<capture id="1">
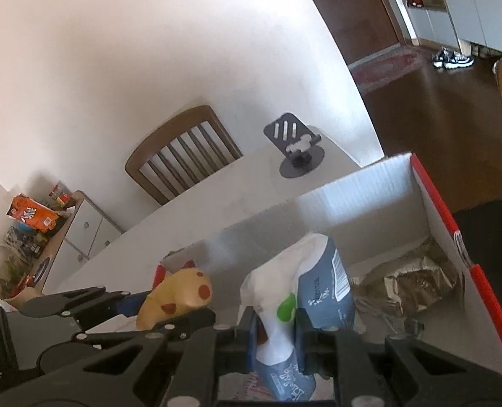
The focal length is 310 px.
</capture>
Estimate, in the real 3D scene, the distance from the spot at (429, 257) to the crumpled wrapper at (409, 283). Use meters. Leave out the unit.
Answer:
0.032
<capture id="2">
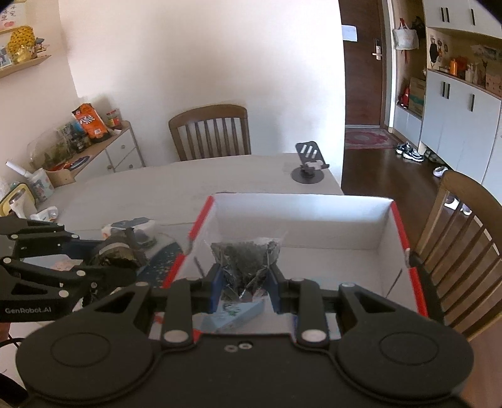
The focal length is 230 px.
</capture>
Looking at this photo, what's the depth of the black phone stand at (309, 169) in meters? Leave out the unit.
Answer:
0.495
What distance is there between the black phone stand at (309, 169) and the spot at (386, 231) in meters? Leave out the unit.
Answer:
0.240
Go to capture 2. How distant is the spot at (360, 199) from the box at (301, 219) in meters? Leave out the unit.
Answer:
0.093
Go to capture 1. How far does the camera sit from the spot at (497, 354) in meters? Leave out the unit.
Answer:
0.117
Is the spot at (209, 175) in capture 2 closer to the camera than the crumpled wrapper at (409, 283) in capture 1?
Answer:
No.
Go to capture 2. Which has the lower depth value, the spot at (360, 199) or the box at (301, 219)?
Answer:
spot at (360, 199)
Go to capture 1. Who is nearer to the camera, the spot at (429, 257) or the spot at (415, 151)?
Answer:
spot at (429, 257)
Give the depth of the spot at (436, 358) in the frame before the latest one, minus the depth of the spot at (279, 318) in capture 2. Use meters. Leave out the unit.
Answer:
-0.226
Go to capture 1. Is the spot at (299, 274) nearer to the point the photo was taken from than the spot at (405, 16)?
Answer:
Yes.
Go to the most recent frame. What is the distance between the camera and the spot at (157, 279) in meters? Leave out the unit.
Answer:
0.372
